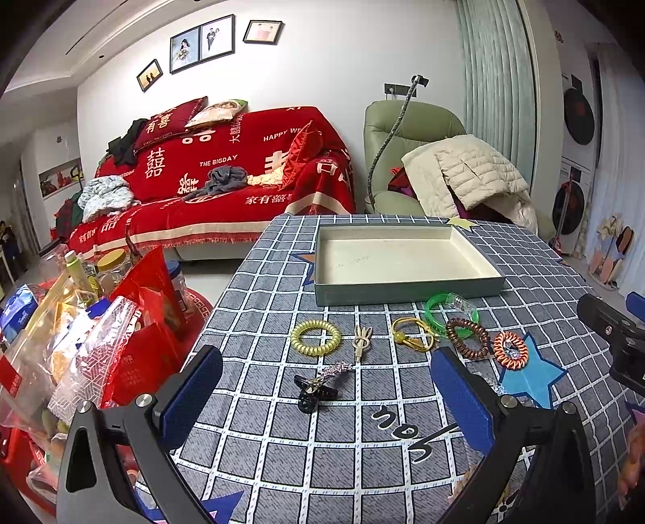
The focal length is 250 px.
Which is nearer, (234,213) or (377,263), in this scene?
(377,263)

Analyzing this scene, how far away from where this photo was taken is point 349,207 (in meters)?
1.08

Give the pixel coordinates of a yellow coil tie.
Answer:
(315, 337)

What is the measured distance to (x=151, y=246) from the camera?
48.65 inches

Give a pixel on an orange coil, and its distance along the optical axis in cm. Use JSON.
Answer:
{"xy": [510, 349], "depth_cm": 22.8}

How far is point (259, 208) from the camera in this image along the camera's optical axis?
114.5 cm

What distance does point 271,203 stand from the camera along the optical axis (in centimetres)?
114.3

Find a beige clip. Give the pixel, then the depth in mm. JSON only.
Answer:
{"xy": [362, 342], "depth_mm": 270}

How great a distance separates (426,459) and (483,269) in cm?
33.7

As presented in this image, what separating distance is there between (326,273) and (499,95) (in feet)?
5.50

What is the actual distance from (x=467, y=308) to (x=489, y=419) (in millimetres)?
277

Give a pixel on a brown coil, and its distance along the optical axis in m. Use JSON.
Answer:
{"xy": [468, 337], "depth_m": 0.263}

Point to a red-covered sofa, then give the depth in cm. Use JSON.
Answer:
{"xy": [231, 142], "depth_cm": 152.3}

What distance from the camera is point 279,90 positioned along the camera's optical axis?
1533 mm

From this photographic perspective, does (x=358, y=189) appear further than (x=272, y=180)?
Yes

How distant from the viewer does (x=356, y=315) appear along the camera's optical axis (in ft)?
1.03

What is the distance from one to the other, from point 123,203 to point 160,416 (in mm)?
2164

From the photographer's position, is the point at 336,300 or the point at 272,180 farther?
the point at 272,180

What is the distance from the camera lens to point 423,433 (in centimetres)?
17.3

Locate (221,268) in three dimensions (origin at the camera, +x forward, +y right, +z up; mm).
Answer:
(1479, -654, 45)

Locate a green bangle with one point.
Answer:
(452,308)

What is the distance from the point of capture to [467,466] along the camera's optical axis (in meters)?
0.14

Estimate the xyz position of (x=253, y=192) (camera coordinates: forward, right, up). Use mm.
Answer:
(1240, -383, 445)
